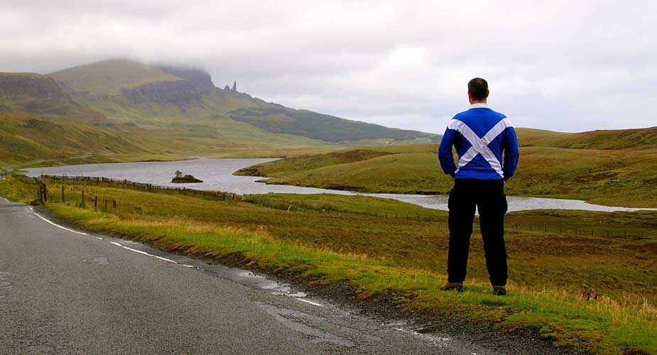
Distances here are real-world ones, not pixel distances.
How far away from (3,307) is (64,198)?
47.9 m

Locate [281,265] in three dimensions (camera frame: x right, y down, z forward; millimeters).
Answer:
(-1302, 2435, 15469)

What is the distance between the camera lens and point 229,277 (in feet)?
46.8

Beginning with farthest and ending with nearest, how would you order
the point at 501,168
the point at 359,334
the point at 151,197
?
1. the point at 151,197
2. the point at 501,168
3. the point at 359,334

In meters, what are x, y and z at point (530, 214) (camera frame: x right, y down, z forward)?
(26.80, 4.94, 73.75)

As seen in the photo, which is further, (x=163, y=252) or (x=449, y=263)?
(x=163, y=252)

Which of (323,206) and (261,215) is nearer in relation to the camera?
(261,215)

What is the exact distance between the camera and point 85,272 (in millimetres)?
14297

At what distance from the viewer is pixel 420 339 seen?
324 inches

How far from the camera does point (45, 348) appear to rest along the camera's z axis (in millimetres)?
7867

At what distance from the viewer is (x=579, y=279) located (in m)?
30.6

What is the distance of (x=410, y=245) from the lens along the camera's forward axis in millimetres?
38469

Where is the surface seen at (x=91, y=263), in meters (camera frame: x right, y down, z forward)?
(-6.77, 2.47, 15.94)

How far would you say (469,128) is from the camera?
32.8 ft

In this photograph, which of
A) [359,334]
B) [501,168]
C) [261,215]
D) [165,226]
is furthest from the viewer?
[261,215]

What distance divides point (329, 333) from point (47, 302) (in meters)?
5.90

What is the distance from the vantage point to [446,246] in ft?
128

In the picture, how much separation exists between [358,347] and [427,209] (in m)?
72.1

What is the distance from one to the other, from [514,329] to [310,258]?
9.04 m

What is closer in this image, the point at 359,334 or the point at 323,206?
the point at 359,334

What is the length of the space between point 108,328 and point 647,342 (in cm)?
787

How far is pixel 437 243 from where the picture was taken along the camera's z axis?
40031 mm

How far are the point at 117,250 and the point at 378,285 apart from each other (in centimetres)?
1108
